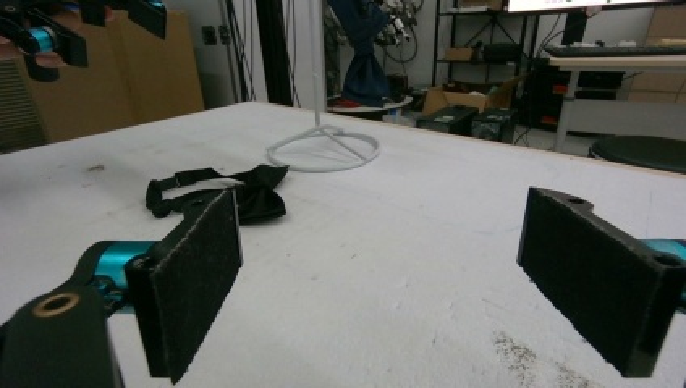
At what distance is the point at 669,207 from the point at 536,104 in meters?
2.663

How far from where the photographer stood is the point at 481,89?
264.4 centimetres

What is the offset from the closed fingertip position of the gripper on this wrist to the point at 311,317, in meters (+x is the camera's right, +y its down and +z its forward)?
(-0.026, 0.061, 0.077)

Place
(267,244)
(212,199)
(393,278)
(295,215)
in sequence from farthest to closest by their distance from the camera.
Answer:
1. (295,215)
2. (267,244)
3. (393,278)
4. (212,199)

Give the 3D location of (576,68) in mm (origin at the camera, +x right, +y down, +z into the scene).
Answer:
(805, -430, 1202)

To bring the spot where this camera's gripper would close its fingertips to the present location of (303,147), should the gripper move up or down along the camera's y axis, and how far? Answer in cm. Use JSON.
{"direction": "up", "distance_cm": 6.4}

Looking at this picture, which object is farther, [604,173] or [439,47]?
[439,47]

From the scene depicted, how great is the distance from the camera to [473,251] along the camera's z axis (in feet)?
0.774

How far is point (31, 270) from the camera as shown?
0.238 m

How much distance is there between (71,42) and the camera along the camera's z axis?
0.242m

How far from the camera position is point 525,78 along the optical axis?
254.9 cm

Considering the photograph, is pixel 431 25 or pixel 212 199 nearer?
pixel 212 199

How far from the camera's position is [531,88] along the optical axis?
2528 millimetres

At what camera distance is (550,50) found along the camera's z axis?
1348mm

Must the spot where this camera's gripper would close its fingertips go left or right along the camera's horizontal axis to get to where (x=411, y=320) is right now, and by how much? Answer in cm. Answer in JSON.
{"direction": "right", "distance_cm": 2.7}

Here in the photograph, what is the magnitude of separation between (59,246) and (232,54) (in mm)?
2129

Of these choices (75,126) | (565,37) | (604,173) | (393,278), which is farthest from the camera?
(75,126)

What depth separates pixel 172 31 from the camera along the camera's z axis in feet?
5.850

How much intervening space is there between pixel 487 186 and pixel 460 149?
0.103 meters

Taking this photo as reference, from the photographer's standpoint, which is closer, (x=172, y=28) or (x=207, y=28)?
(x=172, y=28)

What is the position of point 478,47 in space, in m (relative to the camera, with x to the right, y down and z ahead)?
(1.093, -1.180, 2.834)

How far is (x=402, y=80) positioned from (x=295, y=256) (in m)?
3.440

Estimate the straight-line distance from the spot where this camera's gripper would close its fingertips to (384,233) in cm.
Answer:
15.2

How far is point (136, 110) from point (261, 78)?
734mm

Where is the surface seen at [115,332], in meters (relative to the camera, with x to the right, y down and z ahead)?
(-0.121, 0.074, 0.186)

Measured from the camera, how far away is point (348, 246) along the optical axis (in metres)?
0.248

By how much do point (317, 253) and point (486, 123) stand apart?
165.3 cm
